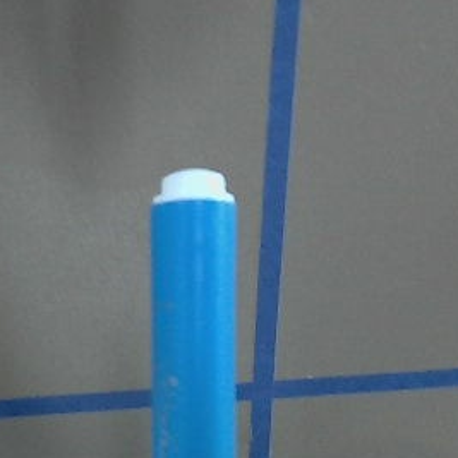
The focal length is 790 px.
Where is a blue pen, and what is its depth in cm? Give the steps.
Pixel: (194, 215)
Endpoints: (154, 441), (234, 441)
Size in pixels = 234 - 154 = 80 px
True size ≈ 1.3 cm
Depth = focal length · true size / size in pixels = 790 · 1.3 / 80 = 12.8 cm
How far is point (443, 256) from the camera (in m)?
0.350
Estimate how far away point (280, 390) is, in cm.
36.8
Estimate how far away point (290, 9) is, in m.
0.300
